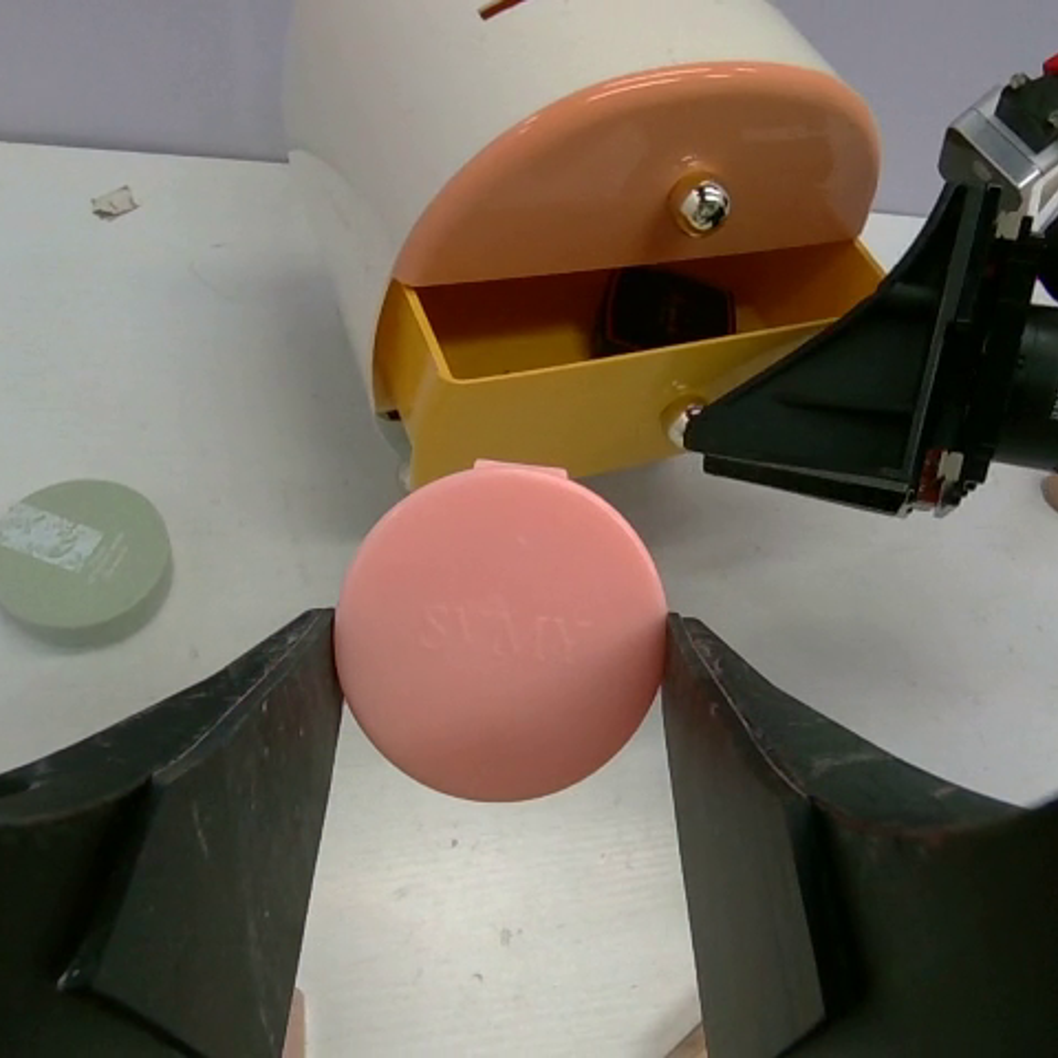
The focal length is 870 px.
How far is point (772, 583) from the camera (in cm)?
49.8
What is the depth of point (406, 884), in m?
0.375
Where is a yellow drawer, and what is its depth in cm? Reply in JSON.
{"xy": [519, 391], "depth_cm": 30.9}
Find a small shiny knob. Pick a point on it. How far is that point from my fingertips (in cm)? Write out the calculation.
Where the fingertips would meet: pixel (503, 635), depth ≈ 14.9 cm
Small shiny knob: pixel (699, 199), depth ≈ 31.0 cm
Forward = object depth − fingertip depth = 31.0 − 14.9 = 16.1 cm
Right of the fingertips ≈ 6.5 cm
Down from the fingertips ≈ -13.8 cm
Total distance = √(forward² + right² + down²) = √(16.1² + 6.5² + (-13.8)²) = 22.2 cm
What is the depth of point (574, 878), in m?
0.392
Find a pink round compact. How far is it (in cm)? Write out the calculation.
Position in the image: (503, 607)
Edges: (382, 752), (619, 515)
Span in the image = √((619 − 382)² + (752 − 515)²) = 335 px
True span ≈ 5.5 cm
Distance = focal length × true span ÷ span in the image = 870 × 5.5 ÷ 335 = 14.3 cm
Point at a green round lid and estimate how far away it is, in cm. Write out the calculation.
Position in the image: (78, 556)
Edges: (79, 481), (79, 644)
Span in the image = 644 − 481 = 163 px
True span ≈ 7.8 cm
Distance = focal length × true span ÷ span in the image = 870 × 7.8 ÷ 163 = 41.6 cm
